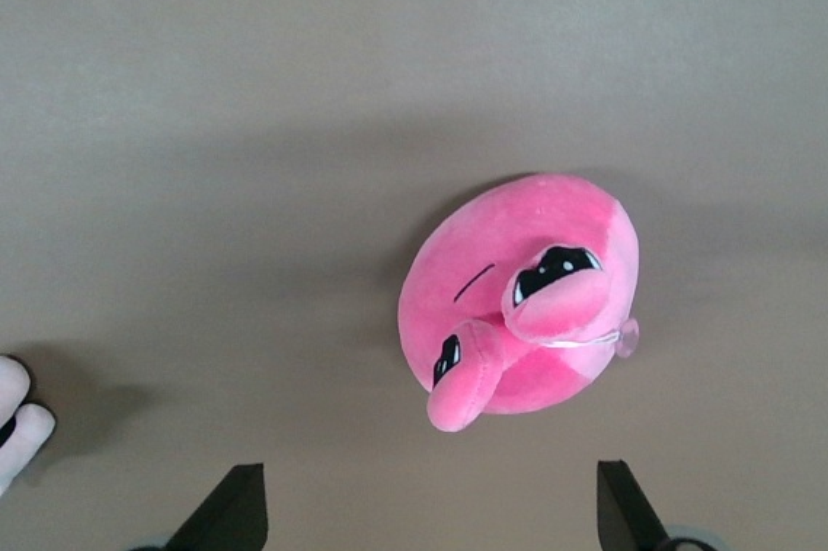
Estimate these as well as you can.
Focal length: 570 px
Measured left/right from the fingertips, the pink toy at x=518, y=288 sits 4 centimetres to the right.
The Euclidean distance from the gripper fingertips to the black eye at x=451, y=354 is 15 centimetres.
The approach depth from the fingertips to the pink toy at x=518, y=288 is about 14 centimetres.
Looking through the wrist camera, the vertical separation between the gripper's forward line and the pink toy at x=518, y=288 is 3 centimetres up.
